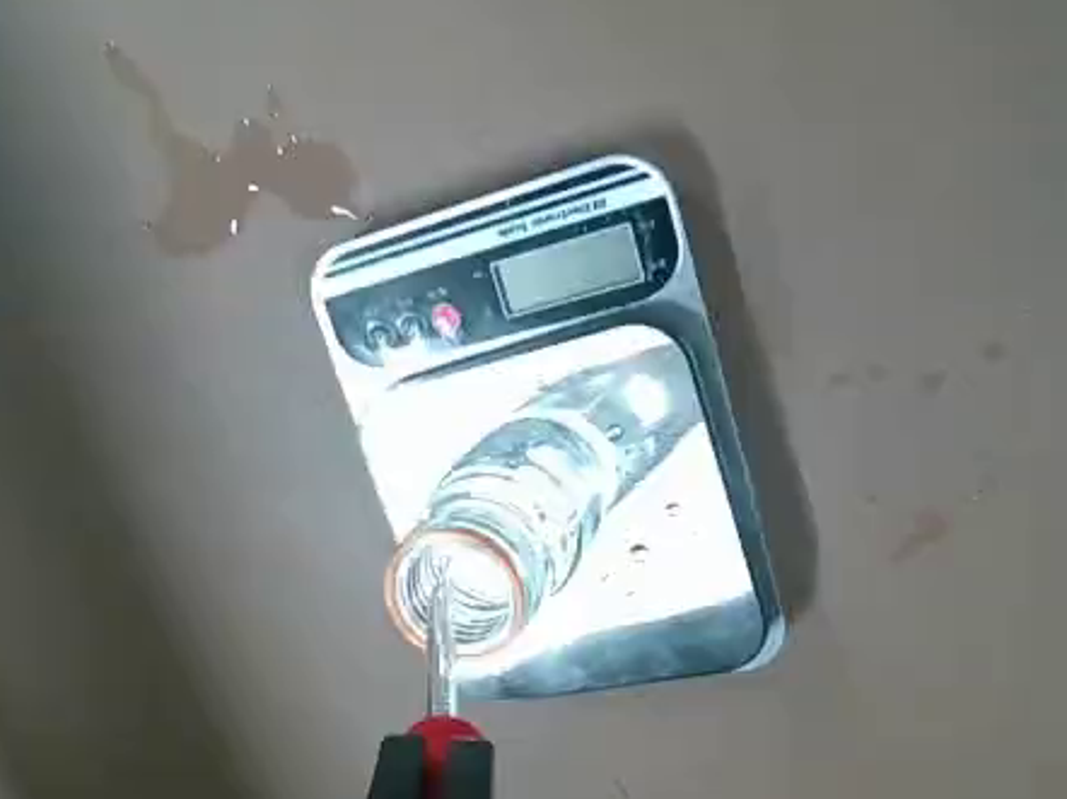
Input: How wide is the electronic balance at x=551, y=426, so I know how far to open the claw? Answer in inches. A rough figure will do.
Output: about 6 inches
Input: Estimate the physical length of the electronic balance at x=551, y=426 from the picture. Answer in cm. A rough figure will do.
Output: about 20 centimeters
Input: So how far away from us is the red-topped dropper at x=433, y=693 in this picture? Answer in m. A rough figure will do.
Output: about 0.18 meters
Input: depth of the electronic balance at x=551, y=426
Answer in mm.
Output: about 338 millimeters
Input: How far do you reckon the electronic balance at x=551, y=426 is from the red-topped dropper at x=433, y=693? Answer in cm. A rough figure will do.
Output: about 17 centimeters
